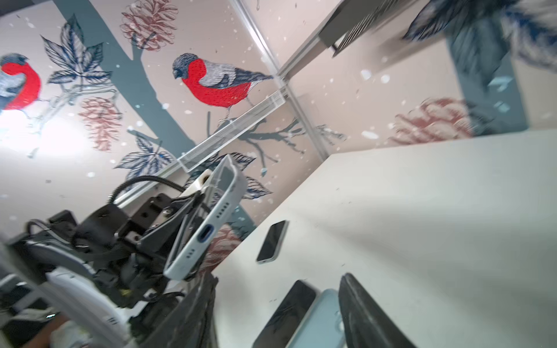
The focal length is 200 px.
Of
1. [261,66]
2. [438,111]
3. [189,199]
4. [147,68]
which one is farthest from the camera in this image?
[261,66]

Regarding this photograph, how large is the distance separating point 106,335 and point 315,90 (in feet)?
3.492

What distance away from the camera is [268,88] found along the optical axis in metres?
0.870

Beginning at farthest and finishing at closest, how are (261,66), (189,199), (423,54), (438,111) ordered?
(261,66)
(438,111)
(423,54)
(189,199)

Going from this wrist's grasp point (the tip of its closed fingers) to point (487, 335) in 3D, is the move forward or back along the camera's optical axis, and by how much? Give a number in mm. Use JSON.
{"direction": "forward", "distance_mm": 120}

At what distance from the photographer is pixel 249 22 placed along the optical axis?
810 mm

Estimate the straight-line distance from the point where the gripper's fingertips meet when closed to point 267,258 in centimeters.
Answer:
48.6

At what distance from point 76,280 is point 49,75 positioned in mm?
595

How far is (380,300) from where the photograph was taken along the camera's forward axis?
304 millimetres

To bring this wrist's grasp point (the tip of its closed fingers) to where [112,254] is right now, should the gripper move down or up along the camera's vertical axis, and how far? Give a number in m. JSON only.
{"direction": "down", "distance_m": 0.052}

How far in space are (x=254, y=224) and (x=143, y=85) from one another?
64.0cm

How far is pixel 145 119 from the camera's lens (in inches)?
27.06

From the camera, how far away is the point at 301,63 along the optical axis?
739 mm

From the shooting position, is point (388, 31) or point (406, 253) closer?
point (406, 253)

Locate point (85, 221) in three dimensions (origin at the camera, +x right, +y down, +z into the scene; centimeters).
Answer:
(-25.3, 6.2, 25.7)

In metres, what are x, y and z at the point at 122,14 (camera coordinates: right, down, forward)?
(-0.525, -0.494, 0.660)

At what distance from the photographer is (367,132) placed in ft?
2.355

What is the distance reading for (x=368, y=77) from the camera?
60.4 centimetres

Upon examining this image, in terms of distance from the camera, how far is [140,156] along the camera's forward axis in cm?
68.0

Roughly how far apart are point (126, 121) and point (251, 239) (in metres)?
0.576

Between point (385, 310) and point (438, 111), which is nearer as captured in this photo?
point (385, 310)

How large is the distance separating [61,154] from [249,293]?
68.6cm

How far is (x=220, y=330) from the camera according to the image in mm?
453

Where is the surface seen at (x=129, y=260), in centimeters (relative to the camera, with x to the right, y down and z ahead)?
(-19.9, 11.3, 26.3)

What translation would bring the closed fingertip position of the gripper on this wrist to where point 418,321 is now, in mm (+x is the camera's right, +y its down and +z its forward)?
(186, 135, 163)

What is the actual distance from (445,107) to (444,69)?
0.089 metres

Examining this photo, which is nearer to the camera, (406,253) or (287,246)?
(406,253)
